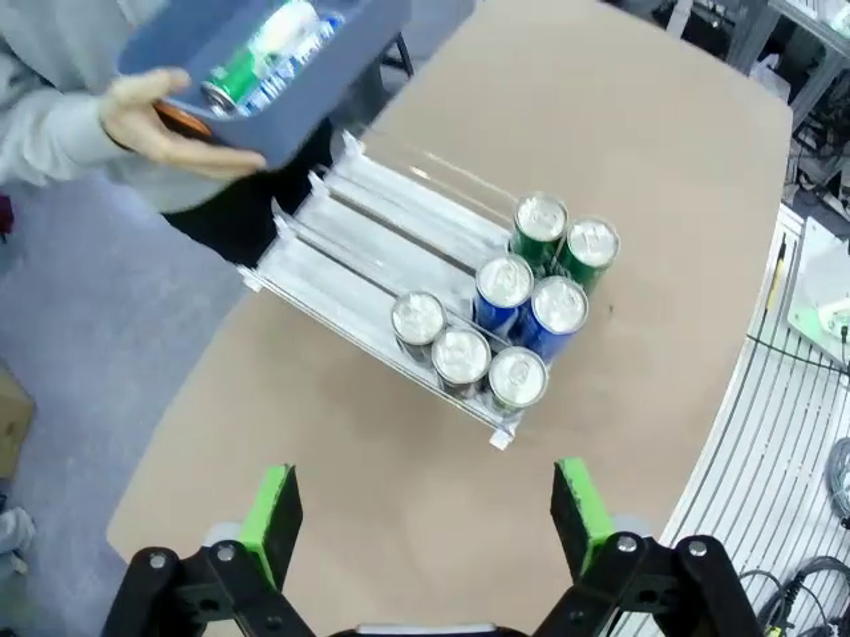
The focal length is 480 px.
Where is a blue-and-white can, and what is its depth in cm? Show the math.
Pixel: (506, 278)
Edges: (475, 278), (522, 305)
Size in pixels = sqrt((522 - 475)^2 + (305 - 278)^2) = 54 px
Actual size ≈ 4.9 cm
Depth = focal length * actual size / size in pixels = 480 * 4.9 / 54 = 43.6 cm
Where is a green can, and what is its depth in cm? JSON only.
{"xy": [541, 212], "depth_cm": 44.0}
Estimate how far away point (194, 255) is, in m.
1.63
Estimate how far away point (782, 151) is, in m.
0.61
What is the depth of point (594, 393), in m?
0.53
